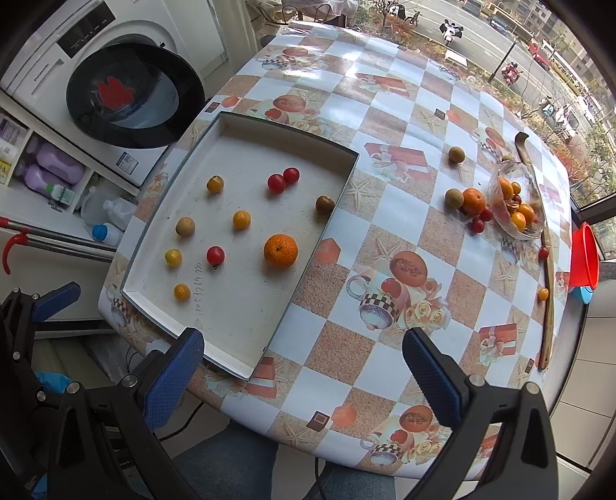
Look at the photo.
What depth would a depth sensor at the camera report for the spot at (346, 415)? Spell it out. twenty-five centimetres
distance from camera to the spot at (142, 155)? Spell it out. seventy-eight centimetres
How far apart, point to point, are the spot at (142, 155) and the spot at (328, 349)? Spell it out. one hundred five centimetres
